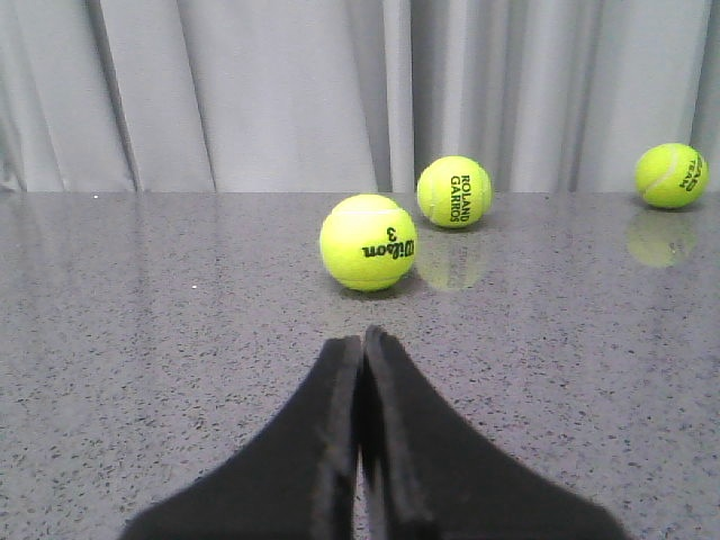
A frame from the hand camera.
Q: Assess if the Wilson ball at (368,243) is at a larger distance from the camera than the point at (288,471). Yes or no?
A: Yes.
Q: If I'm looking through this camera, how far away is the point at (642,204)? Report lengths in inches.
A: The camera is 23.1 inches from the point at (642,204).
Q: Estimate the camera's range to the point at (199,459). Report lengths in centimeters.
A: Roughly 24.1 centimeters from the viewpoint.
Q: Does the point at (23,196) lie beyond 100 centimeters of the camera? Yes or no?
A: No.
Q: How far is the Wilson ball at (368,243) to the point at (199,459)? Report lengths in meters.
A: It's about 0.170 meters.
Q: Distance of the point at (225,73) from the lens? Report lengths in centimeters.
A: Its depth is about 62.5 centimeters.
